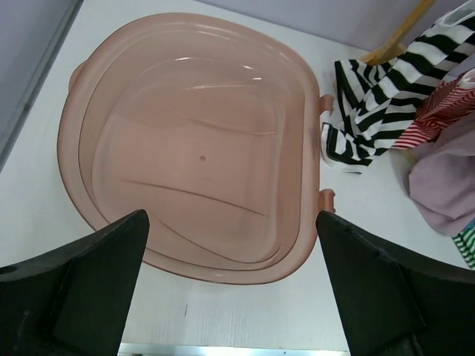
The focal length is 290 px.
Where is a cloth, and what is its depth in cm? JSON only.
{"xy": [450, 101], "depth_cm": 48.8}
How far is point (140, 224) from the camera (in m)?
0.136
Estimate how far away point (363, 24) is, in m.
0.706
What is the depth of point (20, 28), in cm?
45.8
